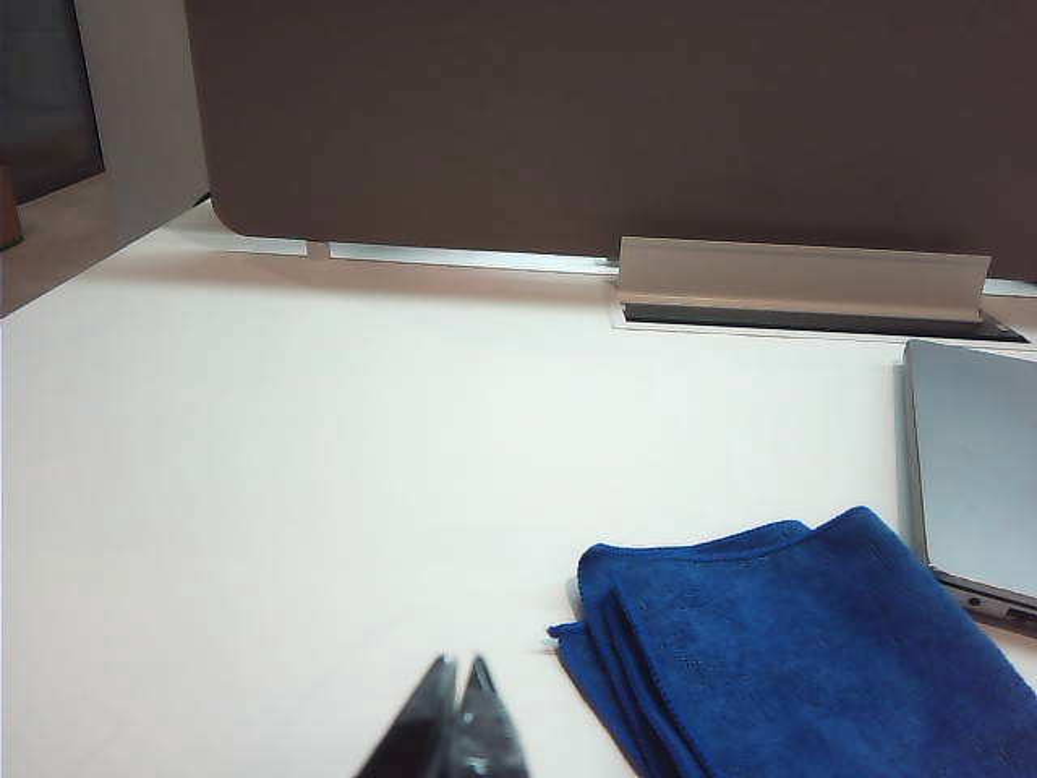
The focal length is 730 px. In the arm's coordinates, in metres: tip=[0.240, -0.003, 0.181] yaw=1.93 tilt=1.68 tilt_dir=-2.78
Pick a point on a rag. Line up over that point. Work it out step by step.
Rag: at (810, 649)
Spot straight below the gripper: below the picture
Gap right in the picture: about 0.129 m
Gap up in the picture: about 0.170 m
Picture right, in the arm's axes = (cos(yaw), sin(yaw)) = (cos(1.93), sin(1.93)) = (-0.352, 0.936)
Picture up, in the arm's axes = (-sin(yaw), cos(yaw)) = (-0.936, -0.352)
Move = gap right * picture right + gap up * picture up = 0.129 * (-0.352, 0.936) + 0.170 * (-0.936, -0.352) = (-0.205, 0.061) m
New position = tip + move = (0.240, -0.003) + (-0.205, 0.061) = (0.035, 0.058) m
Length of the move = sqrt((-0.205)^2 + 0.061^2) = 0.214 m
Lined up before moving (within 0.02 m)? 0.214 >= 0.02, so no
